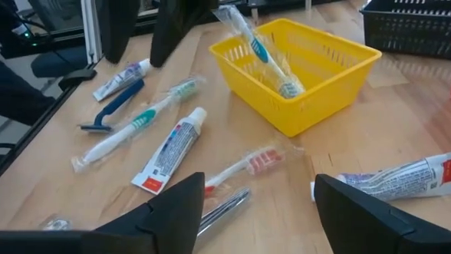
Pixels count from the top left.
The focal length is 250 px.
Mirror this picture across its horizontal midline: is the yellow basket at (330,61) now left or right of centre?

right

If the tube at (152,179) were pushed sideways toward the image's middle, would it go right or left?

right

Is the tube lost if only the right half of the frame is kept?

yes

